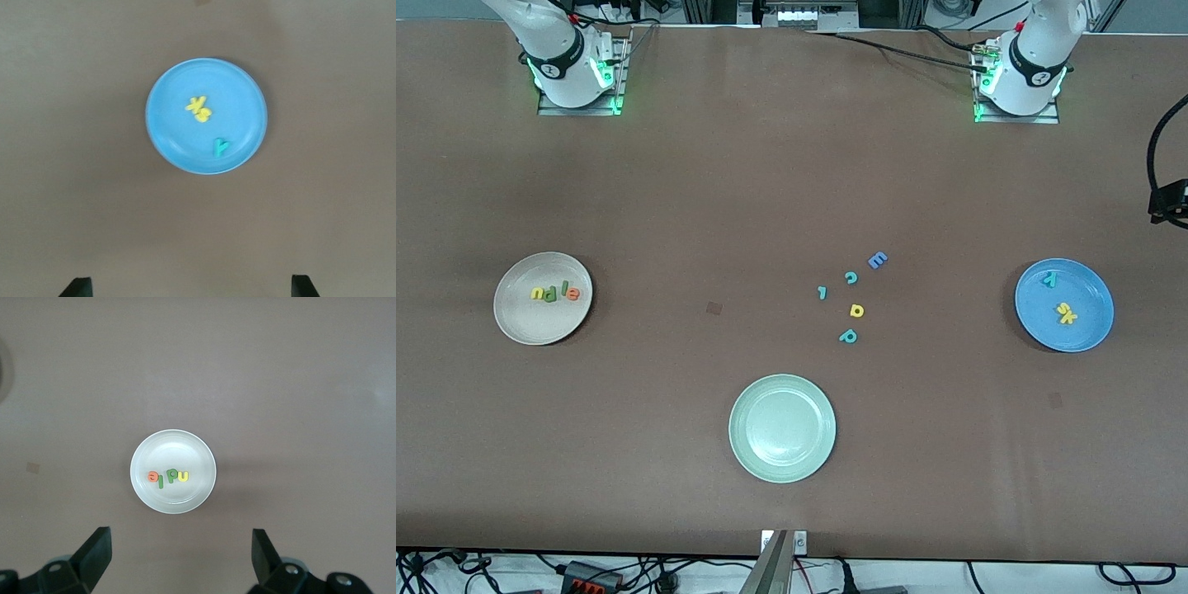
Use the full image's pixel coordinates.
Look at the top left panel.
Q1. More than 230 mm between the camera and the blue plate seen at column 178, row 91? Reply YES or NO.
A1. YES.

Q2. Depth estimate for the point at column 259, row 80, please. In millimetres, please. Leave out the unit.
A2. 548

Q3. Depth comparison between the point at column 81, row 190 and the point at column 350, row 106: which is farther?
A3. point at column 81, row 190

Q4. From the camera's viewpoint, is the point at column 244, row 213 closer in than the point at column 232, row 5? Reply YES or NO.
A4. NO.

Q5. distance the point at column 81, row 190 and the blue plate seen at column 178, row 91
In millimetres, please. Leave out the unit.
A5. 279

